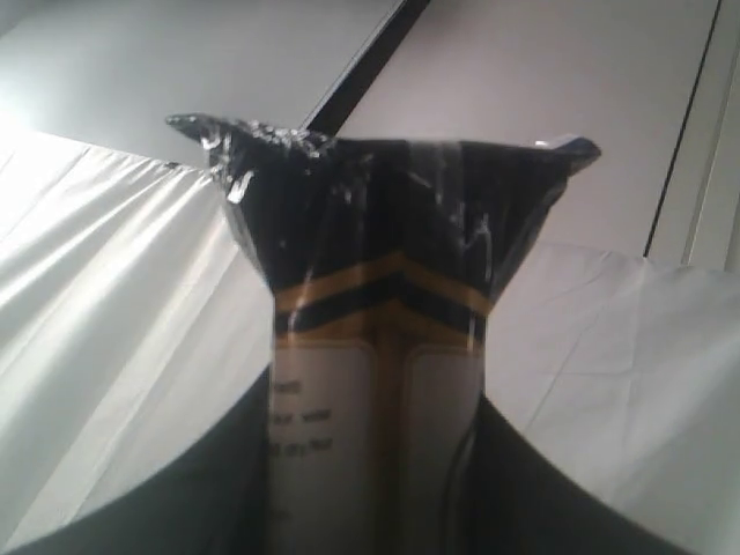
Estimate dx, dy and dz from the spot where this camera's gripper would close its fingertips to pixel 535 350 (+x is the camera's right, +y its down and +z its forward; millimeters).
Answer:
(177, 73, 481)

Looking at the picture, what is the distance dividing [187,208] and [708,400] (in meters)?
0.664

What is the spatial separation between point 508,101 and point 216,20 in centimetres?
77.7

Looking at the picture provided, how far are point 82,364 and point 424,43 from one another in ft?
3.038

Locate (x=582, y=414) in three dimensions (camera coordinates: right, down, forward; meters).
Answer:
(0.204, 0.155, 0.548)

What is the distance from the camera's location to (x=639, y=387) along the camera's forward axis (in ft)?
1.804

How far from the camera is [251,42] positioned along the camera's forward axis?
133.9 centimetres

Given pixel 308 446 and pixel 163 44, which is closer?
pixel 308 446

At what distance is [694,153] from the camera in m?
0.944

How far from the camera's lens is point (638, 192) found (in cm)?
91.9

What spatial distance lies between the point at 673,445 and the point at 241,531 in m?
0.549

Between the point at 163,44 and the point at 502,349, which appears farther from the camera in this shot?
the point at 163,44

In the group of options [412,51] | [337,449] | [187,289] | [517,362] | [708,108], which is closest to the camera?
[337,449]

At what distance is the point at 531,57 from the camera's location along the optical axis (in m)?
1.144

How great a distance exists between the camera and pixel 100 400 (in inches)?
27.70

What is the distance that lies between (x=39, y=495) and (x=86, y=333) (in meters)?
0.190

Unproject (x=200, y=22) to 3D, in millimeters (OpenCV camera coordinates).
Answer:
(-418, -572, 1433)

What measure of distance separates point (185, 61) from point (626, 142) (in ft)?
3.224

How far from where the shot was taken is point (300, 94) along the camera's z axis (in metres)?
1.200

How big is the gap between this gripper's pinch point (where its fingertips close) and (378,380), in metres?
0.040

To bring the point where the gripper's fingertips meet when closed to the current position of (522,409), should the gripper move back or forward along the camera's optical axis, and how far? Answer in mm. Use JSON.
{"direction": "forward", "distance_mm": 447}

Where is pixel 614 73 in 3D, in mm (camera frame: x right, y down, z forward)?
(460, -333, 1072)

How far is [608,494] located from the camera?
500 mm

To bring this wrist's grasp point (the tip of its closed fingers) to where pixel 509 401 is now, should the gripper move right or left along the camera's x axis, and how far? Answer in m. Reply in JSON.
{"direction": "right", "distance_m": 0.143}

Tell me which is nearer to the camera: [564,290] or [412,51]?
[564,290]

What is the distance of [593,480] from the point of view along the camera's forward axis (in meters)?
0.511

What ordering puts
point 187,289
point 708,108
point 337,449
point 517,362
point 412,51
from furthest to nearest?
point 412,51 → point 708,108 → point 187,289 → point 517,362 → point 337,449
